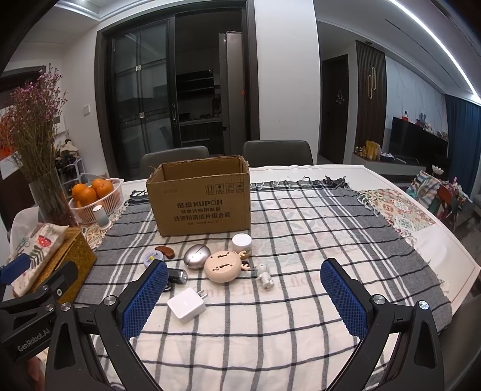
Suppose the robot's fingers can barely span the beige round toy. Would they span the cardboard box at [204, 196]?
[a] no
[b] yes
a
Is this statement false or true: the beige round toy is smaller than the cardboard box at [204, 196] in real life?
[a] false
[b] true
b
